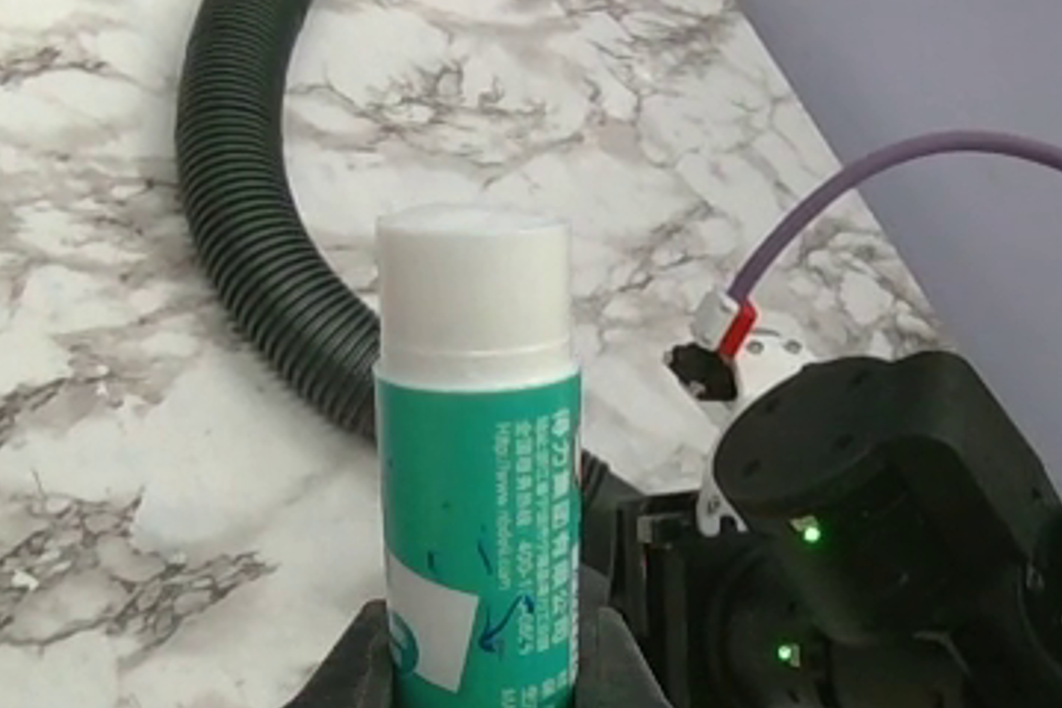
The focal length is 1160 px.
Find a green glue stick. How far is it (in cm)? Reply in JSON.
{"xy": [479, 384], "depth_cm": 10.1}
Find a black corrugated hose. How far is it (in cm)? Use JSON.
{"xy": [311, 325], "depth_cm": 47.3}
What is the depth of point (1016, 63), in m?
0.781
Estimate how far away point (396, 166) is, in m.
0.600
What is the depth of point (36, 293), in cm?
45.7
